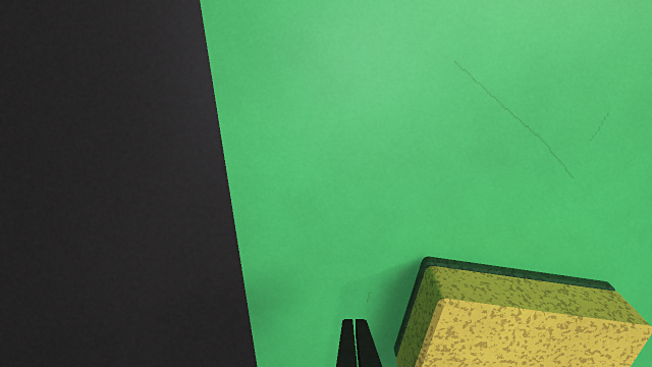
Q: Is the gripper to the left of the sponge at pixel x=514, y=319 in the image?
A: yes
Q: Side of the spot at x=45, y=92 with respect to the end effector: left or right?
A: Easy: left.
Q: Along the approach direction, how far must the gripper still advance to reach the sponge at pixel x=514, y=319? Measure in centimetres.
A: Roughly 1.5 cm ahead of the tips.
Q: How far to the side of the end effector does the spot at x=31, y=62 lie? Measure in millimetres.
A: Close to 116 mm left.
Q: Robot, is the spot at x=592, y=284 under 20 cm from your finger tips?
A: yes
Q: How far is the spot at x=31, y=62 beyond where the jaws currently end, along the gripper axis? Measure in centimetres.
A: That'd be 4.1 cm.
